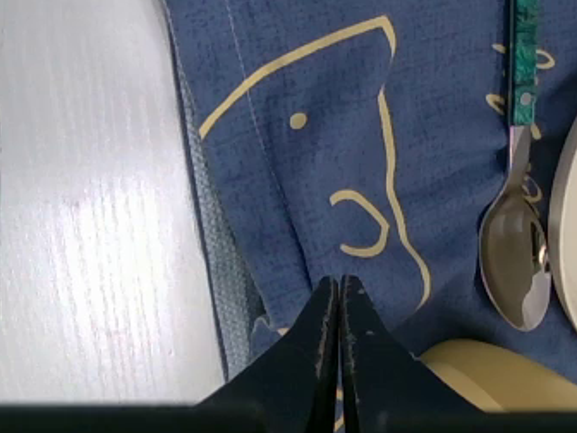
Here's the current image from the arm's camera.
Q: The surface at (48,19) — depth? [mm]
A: 222 mm
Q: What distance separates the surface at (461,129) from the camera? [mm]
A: 284 mm
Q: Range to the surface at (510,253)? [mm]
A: 301 mm
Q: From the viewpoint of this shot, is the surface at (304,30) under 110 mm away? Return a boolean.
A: false
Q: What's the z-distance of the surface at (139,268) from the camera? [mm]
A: 257 mm
